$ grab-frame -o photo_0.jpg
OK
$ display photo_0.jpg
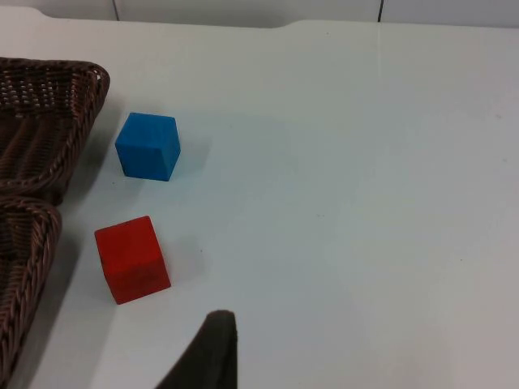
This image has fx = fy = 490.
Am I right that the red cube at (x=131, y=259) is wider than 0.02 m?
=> yes
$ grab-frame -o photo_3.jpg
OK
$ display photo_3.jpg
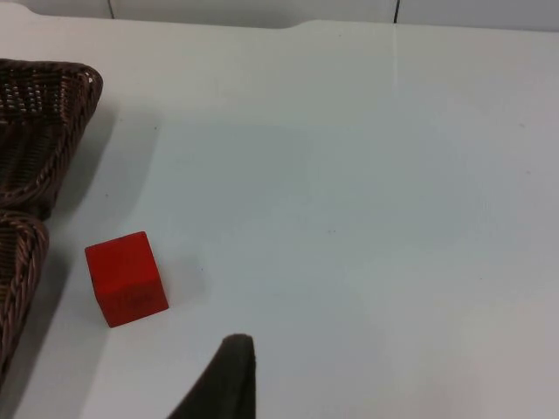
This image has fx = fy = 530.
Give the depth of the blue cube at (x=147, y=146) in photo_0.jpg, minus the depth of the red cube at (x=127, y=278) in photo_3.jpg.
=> 0.091 m
